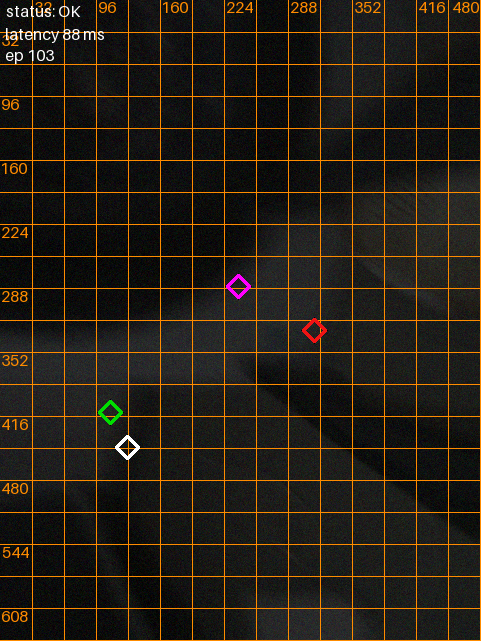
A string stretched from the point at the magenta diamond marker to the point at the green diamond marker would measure 76.3 cm.
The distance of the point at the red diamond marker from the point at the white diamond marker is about 85.2 cm.
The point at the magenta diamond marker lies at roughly 42.3 cm from the camera.
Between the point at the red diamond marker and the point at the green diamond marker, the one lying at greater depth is the point at the green diamond marker.
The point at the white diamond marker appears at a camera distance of 111.7 cm.
